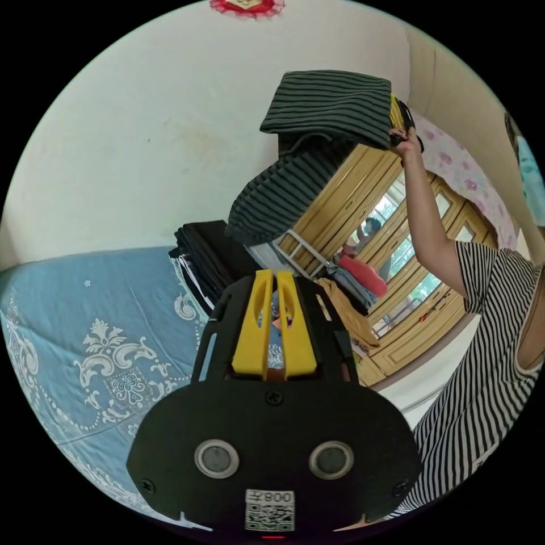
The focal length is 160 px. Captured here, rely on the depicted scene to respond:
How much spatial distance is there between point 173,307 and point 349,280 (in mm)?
1048

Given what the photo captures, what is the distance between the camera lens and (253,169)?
771mm

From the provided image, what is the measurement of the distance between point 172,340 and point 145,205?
0.548 m

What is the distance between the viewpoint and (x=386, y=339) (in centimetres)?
141.5

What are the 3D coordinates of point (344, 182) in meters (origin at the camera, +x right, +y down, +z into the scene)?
(0.738, -0.988, 1.395)

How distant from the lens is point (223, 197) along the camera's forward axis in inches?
30.95

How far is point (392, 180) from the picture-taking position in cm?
119.9

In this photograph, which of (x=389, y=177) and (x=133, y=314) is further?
(x=389, y=177)

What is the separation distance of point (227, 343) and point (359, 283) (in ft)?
3.775

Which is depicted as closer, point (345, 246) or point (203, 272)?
point (203, 272)

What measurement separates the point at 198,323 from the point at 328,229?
1.466 metres

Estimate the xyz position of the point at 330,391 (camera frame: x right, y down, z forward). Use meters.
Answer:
(0.021, 0.042, 0.048)

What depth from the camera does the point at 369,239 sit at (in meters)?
1.428

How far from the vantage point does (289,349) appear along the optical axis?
2.73 inches

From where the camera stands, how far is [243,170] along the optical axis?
2.415ft

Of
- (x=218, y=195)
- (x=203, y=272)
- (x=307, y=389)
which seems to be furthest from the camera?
(x=218, y=195)

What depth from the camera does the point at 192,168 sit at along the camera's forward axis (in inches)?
21.05

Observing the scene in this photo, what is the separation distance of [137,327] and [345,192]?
188.6cm

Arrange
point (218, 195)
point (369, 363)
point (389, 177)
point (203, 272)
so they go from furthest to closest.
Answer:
point (369, 363) > point (389, 177) > point (218, 195) > point (203, 272)

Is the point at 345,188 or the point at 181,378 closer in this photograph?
the point at 181,378

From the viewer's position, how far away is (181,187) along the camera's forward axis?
1.865ft

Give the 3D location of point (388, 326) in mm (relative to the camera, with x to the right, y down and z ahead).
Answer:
(1263, 538, 1436)

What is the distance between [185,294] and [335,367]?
0.702 m
